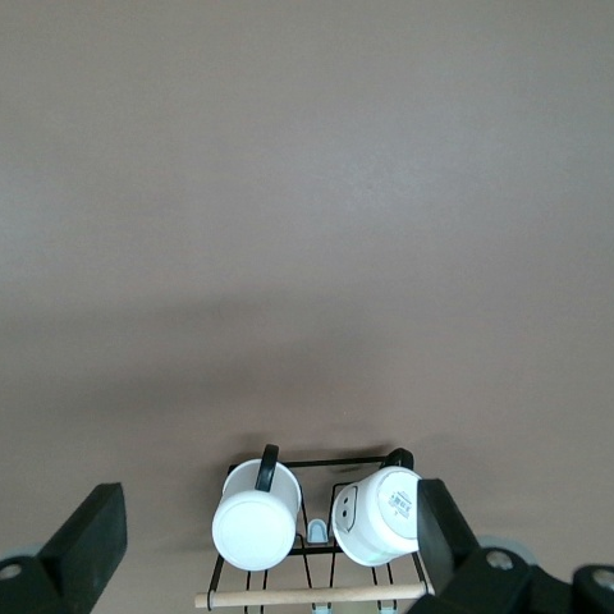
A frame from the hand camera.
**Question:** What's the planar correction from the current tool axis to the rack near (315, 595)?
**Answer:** 0.024 m to the right, then 0.262 m down

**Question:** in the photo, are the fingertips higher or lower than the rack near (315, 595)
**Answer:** higher

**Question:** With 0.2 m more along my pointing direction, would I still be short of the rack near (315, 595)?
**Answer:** yep

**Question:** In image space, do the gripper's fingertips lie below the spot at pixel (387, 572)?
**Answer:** nope

